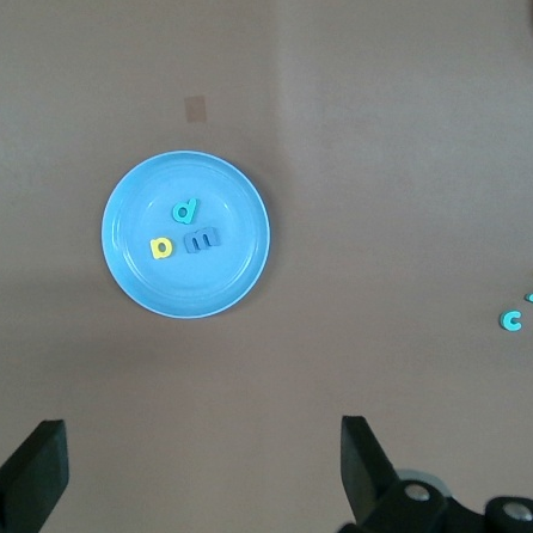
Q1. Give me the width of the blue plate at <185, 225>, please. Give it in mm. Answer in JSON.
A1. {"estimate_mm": 199}

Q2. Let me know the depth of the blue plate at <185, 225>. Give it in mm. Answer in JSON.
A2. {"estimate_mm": 562}

